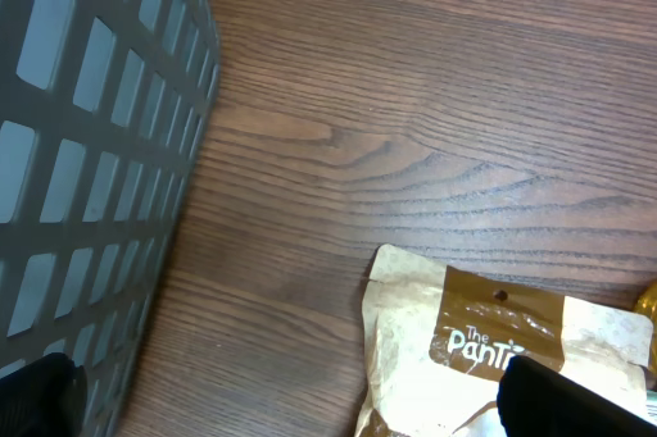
Up/down to aim the gripper at the grey plastic basket located at (41, 98) (camera frame)	up
L/R of the brown snack bag located at (452, 321) w.r.t. gripper	right
sideways alignment to the grey plastic basket located at (41, 98) (metres; count right as positive)	-0.07
distance camera to the grey plastic basket located at (41, 98) (metres)	0.12
